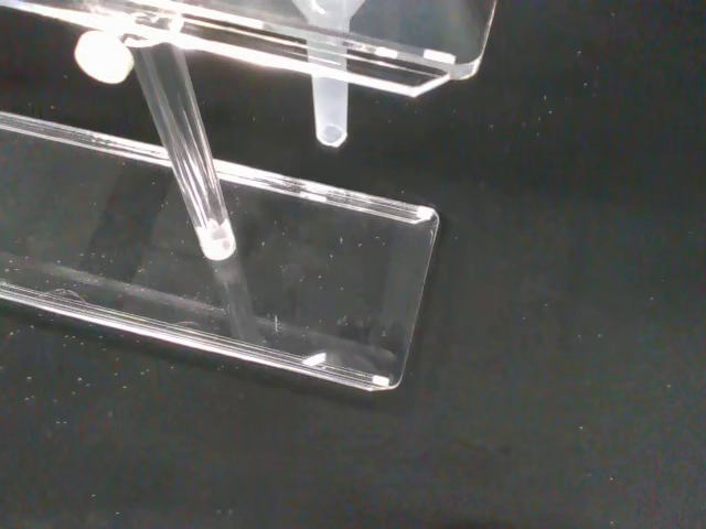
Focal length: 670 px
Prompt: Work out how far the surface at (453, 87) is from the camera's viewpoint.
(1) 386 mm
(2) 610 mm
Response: 1

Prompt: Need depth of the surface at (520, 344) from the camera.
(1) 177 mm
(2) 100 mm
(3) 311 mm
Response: 3

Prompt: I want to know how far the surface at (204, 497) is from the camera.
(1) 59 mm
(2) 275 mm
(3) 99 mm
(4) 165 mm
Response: 2

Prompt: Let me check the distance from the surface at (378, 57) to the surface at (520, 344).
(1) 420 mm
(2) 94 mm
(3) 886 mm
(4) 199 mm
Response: 4

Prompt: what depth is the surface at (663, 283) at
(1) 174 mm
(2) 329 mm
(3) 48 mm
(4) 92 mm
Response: 2

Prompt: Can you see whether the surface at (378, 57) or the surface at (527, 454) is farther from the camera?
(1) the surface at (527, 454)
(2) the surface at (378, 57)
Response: 1

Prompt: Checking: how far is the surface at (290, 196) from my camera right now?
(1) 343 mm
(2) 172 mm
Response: 1

